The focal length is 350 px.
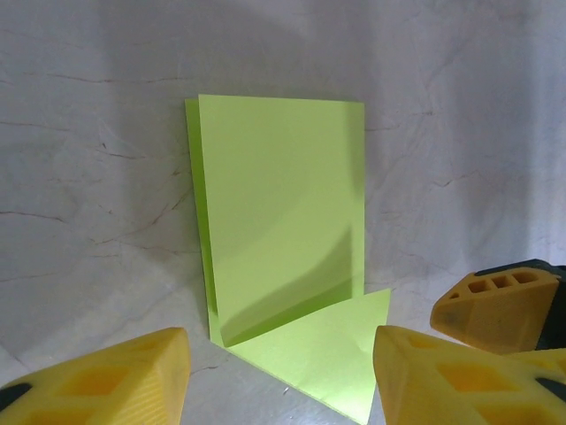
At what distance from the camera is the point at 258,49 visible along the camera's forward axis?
0.138 meters

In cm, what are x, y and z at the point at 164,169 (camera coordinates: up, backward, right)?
(1.5, -12.1, -4.0)

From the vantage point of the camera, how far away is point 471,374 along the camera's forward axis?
71mm

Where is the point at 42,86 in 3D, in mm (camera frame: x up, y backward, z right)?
(36, -97, -67)

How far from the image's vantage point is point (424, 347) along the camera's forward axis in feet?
0.251

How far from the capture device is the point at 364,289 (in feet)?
0.661

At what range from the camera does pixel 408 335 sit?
0.272 feet

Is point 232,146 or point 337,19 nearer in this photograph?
point 232,146

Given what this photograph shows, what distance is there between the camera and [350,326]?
18.3 centimetres

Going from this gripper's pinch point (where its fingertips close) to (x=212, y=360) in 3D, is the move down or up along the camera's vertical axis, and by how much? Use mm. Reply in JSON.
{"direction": "down", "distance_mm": 26}

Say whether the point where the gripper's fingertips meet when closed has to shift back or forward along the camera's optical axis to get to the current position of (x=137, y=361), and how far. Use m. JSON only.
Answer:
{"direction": "back", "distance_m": 0.021}

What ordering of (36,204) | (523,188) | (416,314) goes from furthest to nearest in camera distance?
(523,188)
(416,314)
(36,204)

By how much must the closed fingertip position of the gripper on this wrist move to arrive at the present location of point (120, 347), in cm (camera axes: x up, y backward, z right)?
(0.5, 1.5, -3.6)

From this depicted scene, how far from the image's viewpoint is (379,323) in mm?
196

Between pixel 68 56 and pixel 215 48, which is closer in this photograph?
pixel 68 56

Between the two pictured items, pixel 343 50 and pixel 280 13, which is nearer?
pixel 280 13

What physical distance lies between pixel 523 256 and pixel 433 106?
24.4 cm

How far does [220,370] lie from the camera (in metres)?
0.147

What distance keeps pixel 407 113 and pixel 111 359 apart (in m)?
0.195

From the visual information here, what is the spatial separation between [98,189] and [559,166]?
1.586 feet

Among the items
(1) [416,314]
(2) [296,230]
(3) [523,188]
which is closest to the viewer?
(2) [296,230]

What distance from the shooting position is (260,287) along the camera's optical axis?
14.7 cm

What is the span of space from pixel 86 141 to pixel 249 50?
0.231 feet

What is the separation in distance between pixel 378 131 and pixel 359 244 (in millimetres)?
63

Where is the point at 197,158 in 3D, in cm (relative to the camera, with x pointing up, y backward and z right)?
(2.0, -12.7, -2.9)

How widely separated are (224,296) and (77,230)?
0.058 metres

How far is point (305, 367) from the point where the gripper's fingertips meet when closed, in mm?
89
